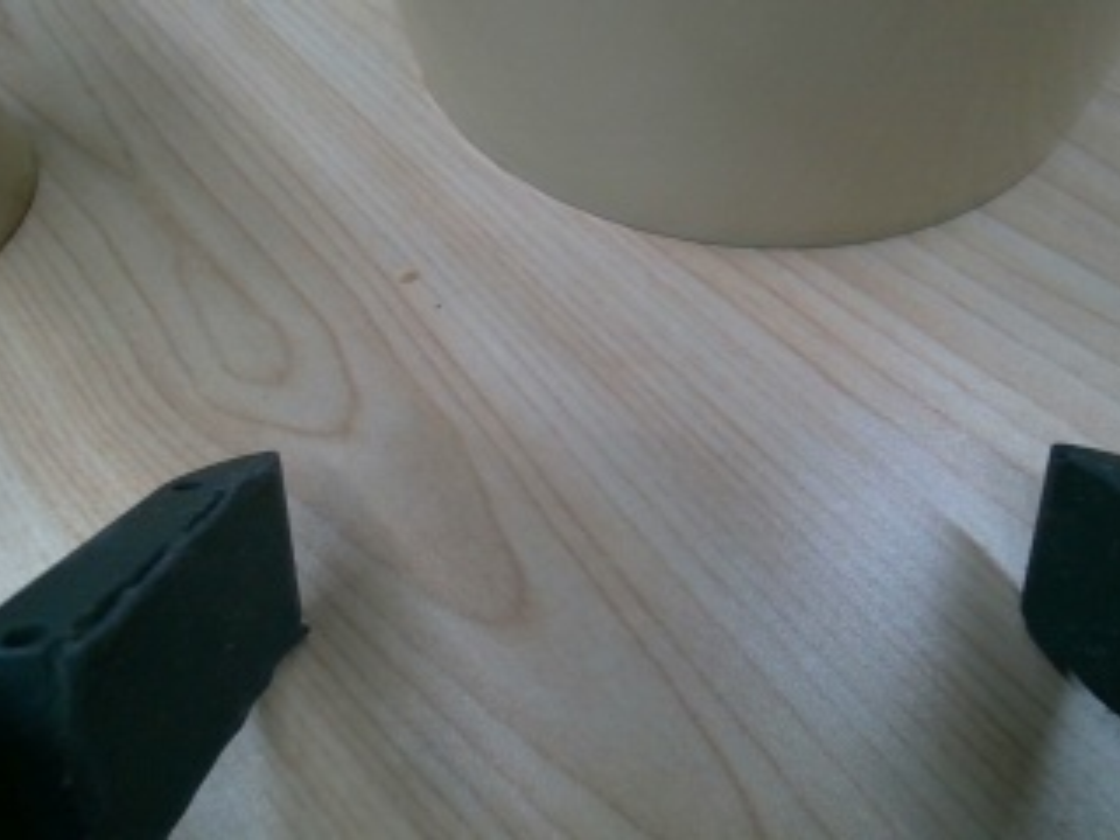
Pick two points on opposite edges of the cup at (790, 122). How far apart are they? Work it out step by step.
Physical span: about 10.3 cm
Edge pixels: (453, 122), (1072, 122)
Span in the image = 1072 - 453 = 619 px
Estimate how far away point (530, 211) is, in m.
0.126
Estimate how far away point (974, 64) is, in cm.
9.8
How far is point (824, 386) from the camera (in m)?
0.111
